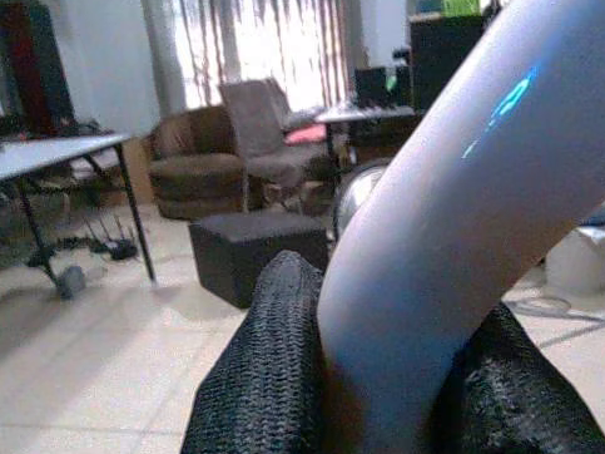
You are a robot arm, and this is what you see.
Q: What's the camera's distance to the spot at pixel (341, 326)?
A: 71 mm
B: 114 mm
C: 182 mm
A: A
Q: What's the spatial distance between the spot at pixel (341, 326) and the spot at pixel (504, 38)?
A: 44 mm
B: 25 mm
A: A
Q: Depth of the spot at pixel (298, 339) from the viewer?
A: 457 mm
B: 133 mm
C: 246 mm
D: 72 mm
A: D
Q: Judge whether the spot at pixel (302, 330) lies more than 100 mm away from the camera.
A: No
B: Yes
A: A
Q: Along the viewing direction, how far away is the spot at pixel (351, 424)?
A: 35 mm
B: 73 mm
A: B
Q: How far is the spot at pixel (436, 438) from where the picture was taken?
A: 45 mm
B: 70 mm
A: B
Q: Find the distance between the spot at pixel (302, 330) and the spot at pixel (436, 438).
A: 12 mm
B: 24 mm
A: B
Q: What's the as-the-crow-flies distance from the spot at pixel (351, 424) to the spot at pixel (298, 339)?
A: 15 mm
